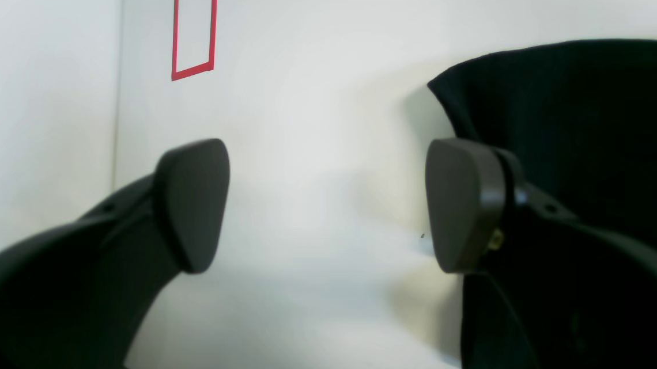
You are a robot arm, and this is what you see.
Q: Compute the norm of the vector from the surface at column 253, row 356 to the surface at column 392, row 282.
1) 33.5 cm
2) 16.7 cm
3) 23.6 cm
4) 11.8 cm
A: 2
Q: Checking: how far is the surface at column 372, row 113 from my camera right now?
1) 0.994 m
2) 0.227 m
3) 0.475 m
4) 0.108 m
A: 2
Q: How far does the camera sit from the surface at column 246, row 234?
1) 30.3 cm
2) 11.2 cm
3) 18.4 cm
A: 1
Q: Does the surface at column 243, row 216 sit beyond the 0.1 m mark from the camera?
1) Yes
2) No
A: 1
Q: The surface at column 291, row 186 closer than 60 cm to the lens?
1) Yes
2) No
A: 1
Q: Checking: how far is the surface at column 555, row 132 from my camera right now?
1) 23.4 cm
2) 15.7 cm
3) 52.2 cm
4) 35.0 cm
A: 2
